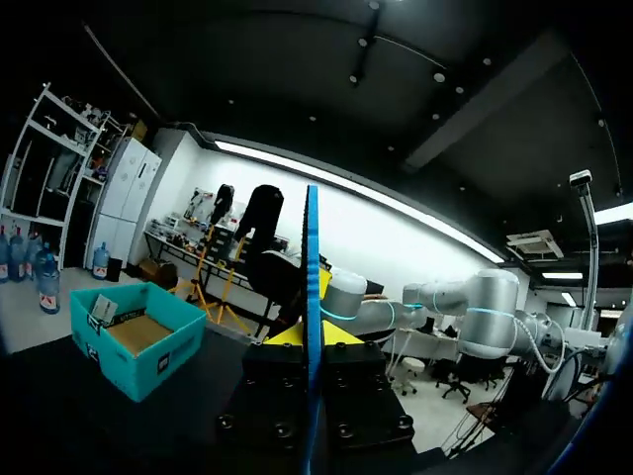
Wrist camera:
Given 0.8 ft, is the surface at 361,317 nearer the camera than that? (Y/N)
N.

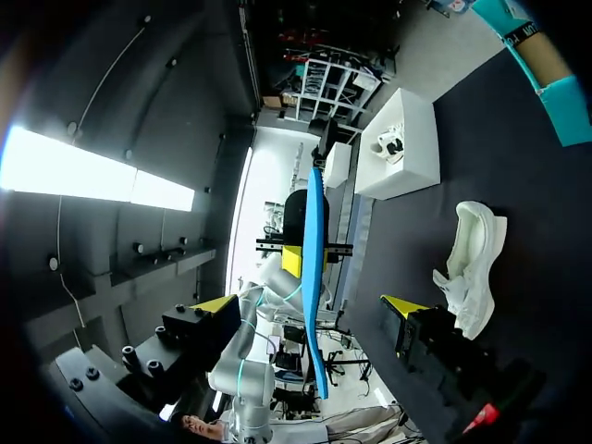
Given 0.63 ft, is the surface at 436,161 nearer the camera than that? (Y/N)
N.

